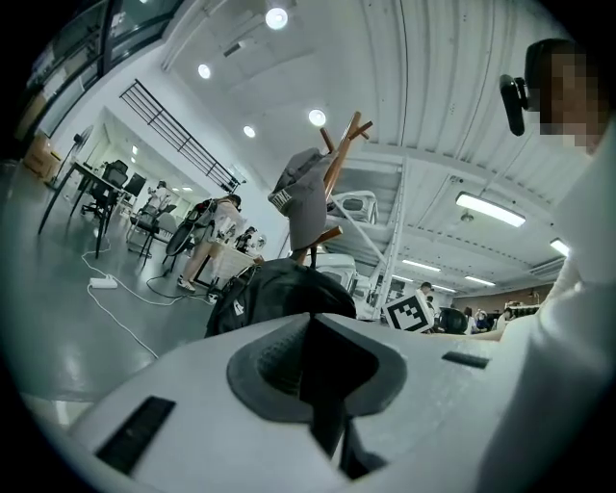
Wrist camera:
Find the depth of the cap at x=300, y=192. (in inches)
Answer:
10.5
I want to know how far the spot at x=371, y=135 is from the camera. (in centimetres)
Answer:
148.7
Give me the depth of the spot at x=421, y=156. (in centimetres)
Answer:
131.5
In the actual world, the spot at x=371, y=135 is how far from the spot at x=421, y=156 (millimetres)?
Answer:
660
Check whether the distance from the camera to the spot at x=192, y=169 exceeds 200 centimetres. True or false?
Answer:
True
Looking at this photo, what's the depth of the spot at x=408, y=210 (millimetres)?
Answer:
2482
